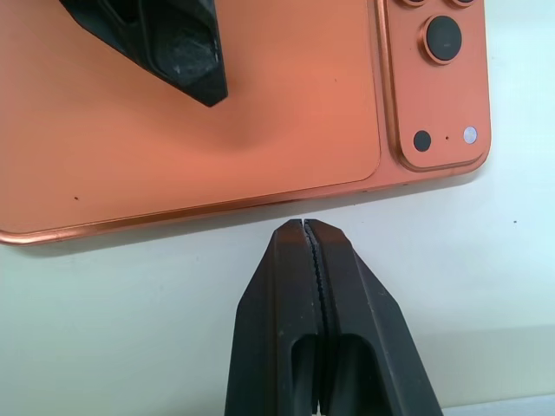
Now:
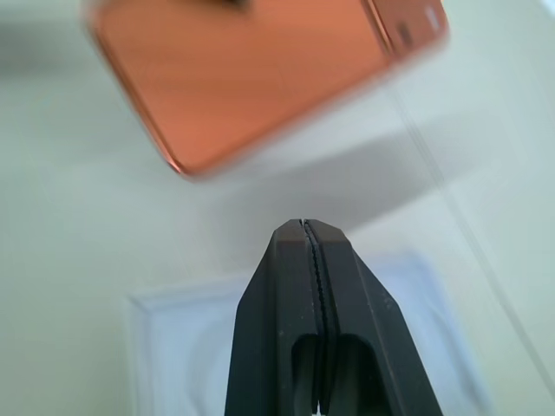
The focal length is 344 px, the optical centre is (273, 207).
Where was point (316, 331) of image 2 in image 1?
on the gripper
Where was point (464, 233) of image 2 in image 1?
out of view
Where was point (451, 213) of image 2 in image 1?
out of view
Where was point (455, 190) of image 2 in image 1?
out of view
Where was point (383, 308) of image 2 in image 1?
on the gripper
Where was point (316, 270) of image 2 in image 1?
on the gripper
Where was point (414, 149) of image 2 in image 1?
out of view
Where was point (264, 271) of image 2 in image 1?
on the gripper
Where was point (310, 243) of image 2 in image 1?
on the gripper
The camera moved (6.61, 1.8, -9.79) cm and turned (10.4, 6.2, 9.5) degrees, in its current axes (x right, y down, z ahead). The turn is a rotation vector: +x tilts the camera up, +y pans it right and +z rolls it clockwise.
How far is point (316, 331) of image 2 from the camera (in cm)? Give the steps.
Same point in image 1: it moves with the camera, so can't triangulate
Depth by eye ≈ 5.7 cm
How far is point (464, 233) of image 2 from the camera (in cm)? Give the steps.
Same point in image 1: out of view, so can't triangulate
Depth by eye ≈ 26.9 cm
